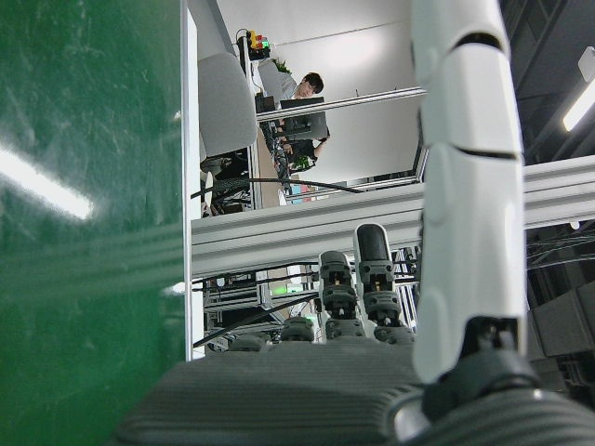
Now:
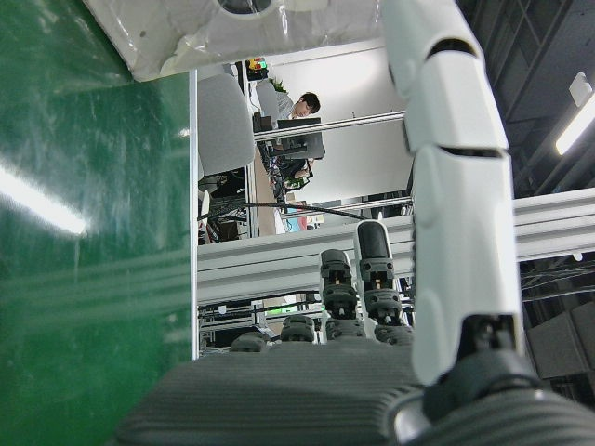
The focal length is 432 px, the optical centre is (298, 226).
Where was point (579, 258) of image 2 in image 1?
[576, 227]
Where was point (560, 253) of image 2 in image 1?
[560, 220]
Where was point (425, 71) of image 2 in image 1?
moved
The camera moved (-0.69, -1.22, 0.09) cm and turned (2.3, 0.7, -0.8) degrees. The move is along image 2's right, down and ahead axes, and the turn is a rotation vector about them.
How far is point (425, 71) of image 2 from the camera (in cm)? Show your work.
Same point in image 1: it moved, so can't triangulate
Depth by eye ≈ 8.3 cm
